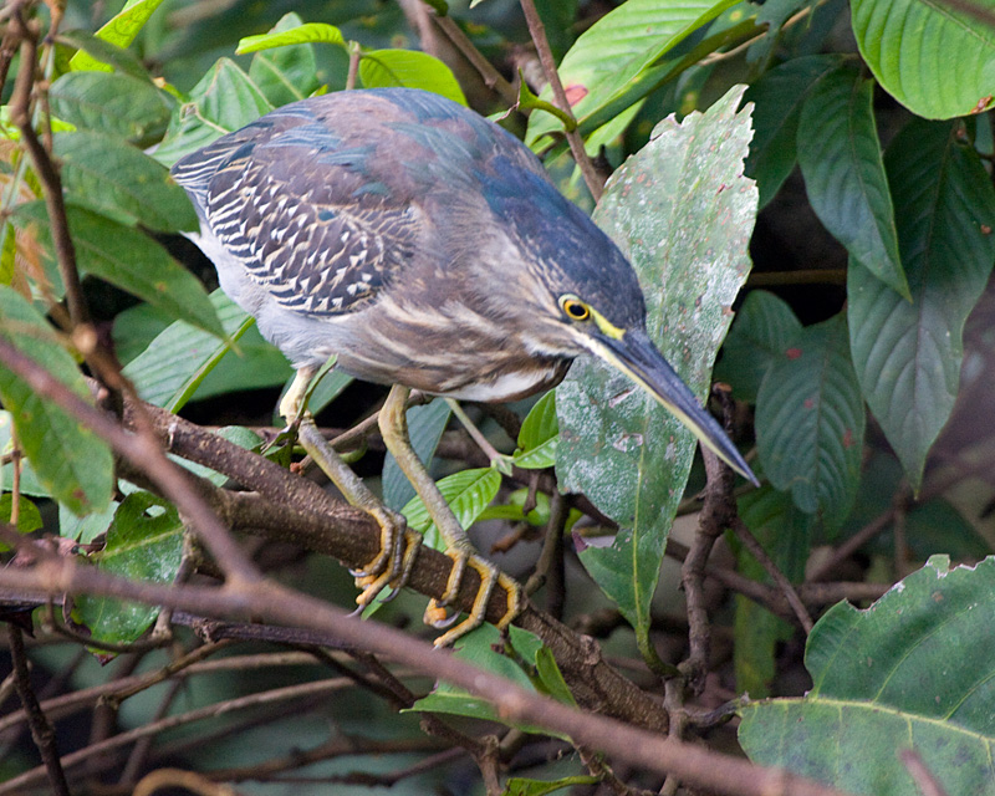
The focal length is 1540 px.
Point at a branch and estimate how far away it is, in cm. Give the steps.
Position in the image: (361, 545)
Opposite edges: (126, 414), (667, 720)
Apparent size = sqrt((667 - 126)^2 + (720 - 414)^2) = 622 px
True size ≈ 18.4 cm
Depth = focal length * true size / apparent size = 1540 * 18.4 / 622 = 45.6 cm
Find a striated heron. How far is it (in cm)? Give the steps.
Position in the image: (417, 282)
Opposite edges: (243, 128), (755, 481)
Apparent size = sqrt((755 - 243)^2 + (481 - 128)^2) = 622 px
True size ≈ 22.3 cm
Depth = focal length * true size / apparent size = 1540 * 22.3 / 622 = 55.2 cm
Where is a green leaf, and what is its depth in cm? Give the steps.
Position in the image: (683, 320)
Opposite edges: (608, 592), (731, 92)
Apparent size = sqrt((731 - 608)^2 + (592 - 92)^2) = 515 px
True size ≈ 17.2 cm
Depth = focal length * true size / apparent size = 1540 * 17.2 / 515 = 51.4 cm
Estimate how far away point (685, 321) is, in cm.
50.1
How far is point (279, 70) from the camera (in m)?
0.648
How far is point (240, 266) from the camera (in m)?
0.601
